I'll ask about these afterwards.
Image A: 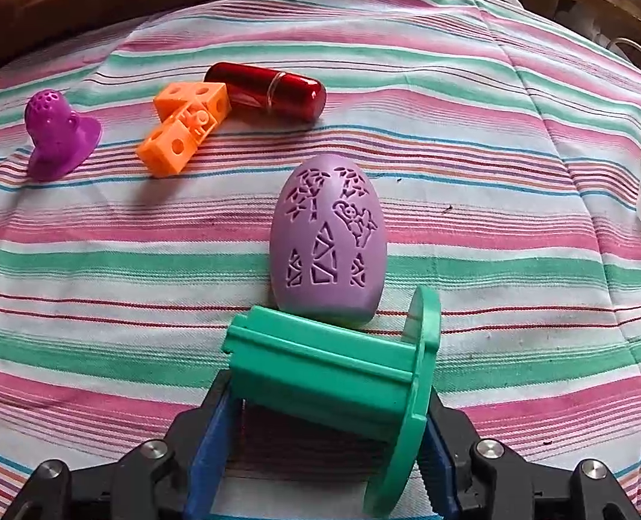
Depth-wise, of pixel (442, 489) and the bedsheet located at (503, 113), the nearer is pixel (442, 489).
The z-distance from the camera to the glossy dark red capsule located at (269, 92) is 18 centimeters.
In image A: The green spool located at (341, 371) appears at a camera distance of 10 centimeters.
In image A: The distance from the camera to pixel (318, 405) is 10 centimeters.
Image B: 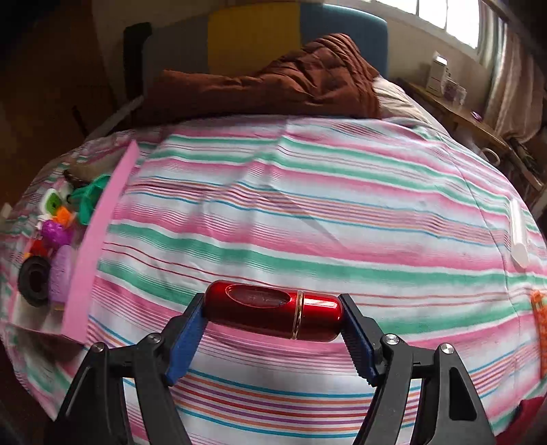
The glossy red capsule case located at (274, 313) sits 9 centimeters from the camera.
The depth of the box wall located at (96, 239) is 16 centimeters.
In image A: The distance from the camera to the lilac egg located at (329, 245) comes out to 12 centimeters.
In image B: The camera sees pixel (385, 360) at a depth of 6 centimeters.
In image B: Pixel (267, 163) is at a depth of 24 centimeters.
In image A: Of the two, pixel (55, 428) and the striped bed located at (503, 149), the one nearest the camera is pixel (55, 428).
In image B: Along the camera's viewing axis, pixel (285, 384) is 11 centimeters out.
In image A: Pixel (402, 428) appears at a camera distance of 8 centimeters.
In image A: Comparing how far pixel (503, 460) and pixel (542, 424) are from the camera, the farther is pixel (542, 424).
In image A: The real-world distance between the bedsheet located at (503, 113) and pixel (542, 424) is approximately 19 centimeters.
